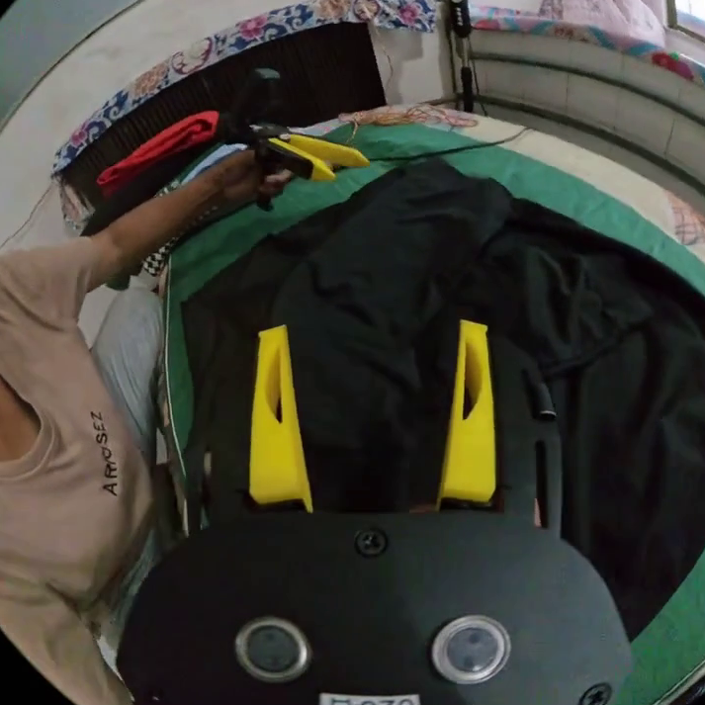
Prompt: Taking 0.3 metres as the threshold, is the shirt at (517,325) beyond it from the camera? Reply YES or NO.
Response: NO

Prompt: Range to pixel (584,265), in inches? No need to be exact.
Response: ~9 inches

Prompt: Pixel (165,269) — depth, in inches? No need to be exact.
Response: ~22 inches

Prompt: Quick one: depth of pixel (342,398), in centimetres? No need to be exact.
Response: ~25 centimetres

